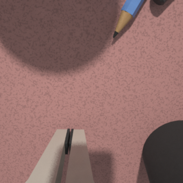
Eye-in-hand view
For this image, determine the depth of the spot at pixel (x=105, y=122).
Its depth is about 11.6 cm.

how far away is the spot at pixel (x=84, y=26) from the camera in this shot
The depth is 9.6 cm.

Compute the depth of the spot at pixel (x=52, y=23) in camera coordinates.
The spot at pixel (x=52, y=23) sits about 9.5 cm away.

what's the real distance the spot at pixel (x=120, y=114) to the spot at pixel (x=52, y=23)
About 7.2 cm.

